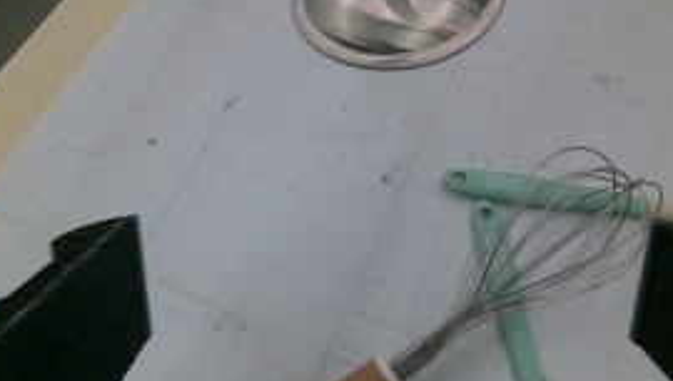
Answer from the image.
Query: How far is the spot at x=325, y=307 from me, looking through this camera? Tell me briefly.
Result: Depth: 28.1 cm.
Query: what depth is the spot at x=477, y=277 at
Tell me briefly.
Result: Roughly 27.7 cm from the viewpoint.
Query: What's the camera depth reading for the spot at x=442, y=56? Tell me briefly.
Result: About 35.0 cm from the camera.
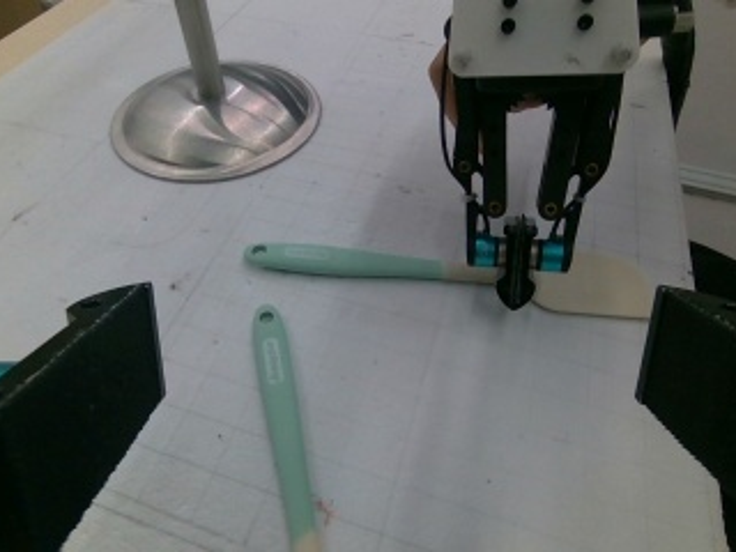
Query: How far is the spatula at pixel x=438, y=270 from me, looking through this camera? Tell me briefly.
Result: Depth: 26.6 cm.
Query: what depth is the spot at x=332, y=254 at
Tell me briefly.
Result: Roughly 26.7 cm from the viewpoint.
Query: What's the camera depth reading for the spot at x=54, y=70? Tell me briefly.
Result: About 39.3 cm from the camera.
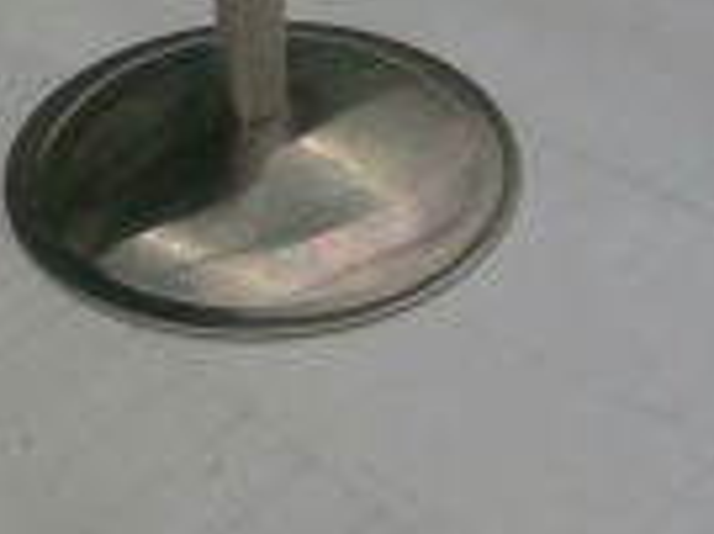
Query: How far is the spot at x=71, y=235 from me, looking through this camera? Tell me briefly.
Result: Depth: 30.5 cm.
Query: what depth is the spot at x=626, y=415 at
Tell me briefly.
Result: Roughly 27.1 cm from the viewpoint.
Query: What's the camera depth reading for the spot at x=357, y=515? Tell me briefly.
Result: About 24.7 cm from the camera.
